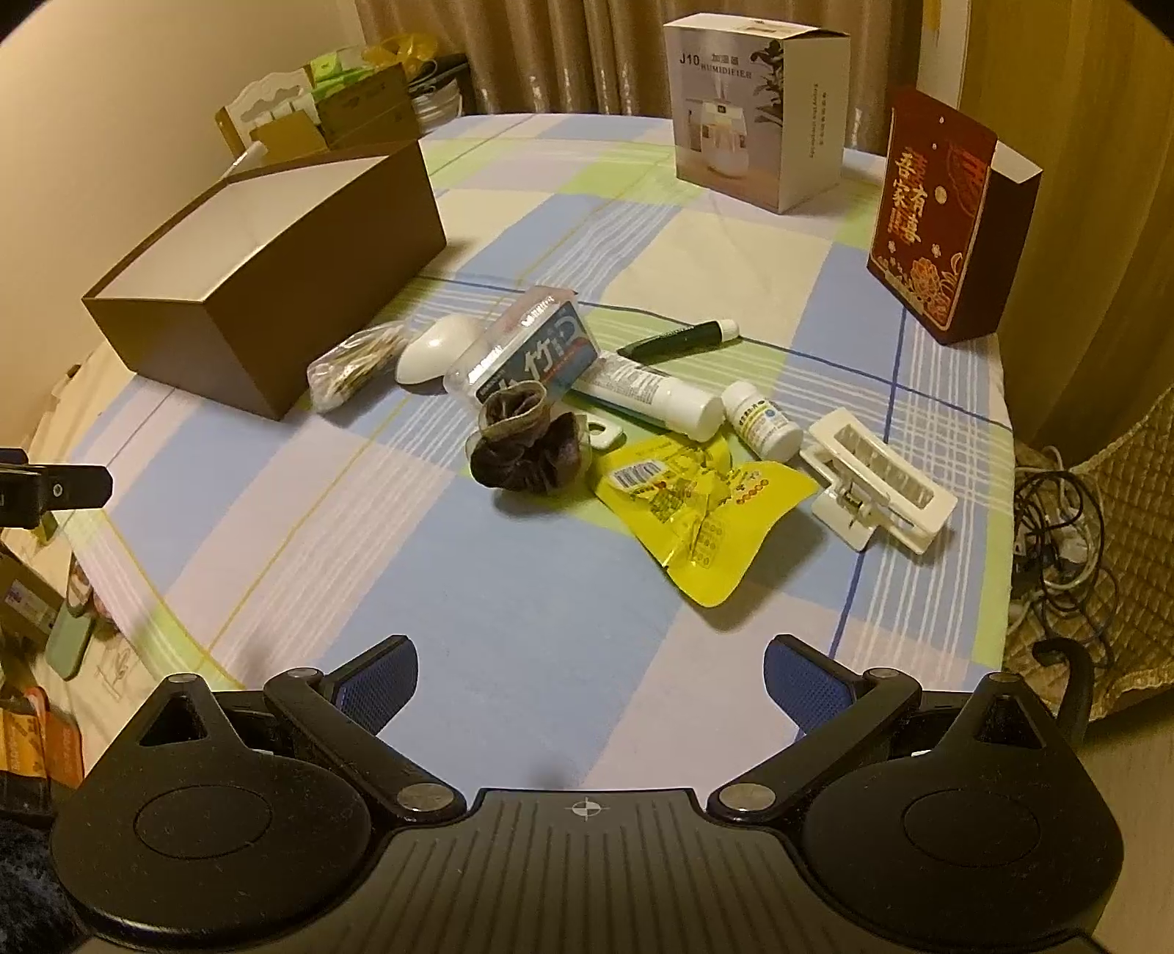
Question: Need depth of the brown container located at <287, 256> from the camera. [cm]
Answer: Around 31.7 cm.

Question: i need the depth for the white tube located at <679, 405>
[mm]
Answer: About 293 mm from the camera.

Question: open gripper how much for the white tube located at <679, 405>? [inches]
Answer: Maybe 1.1 in.

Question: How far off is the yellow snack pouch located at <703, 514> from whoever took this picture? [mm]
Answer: The camera is 255 mm from the yellow snack pouch located at <703, 514>.

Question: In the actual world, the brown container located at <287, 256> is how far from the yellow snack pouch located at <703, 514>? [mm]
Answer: ~332 mm

